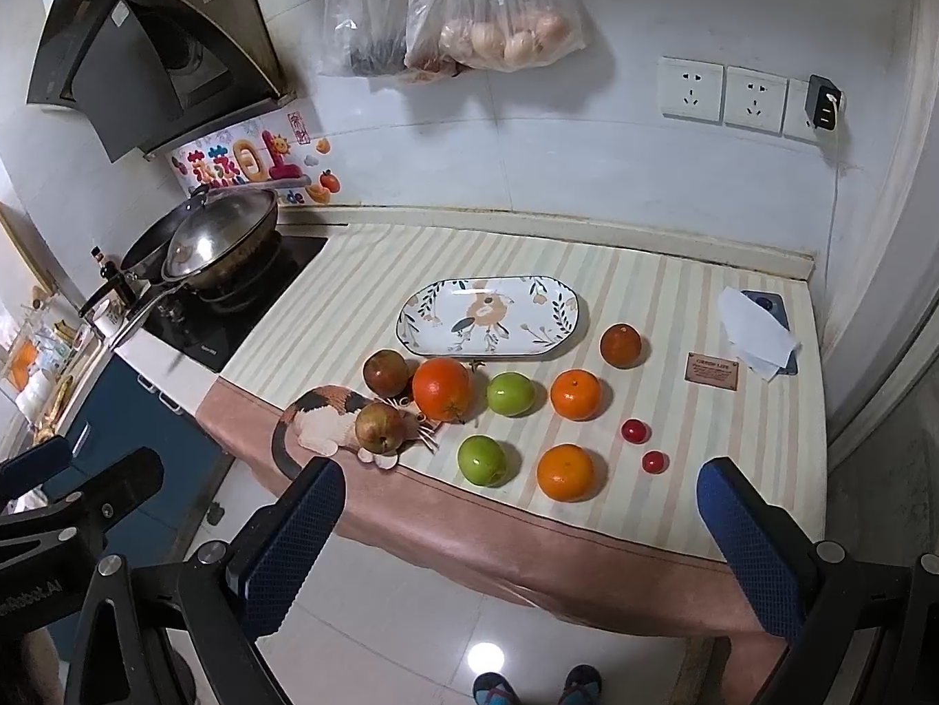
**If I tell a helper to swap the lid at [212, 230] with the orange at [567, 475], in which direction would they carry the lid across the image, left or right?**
Right.

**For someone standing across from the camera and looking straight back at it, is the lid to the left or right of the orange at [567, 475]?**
Right.

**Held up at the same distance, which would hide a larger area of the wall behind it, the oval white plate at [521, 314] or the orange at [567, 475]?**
The oval white plate.

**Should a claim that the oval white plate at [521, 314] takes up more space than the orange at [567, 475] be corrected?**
No.

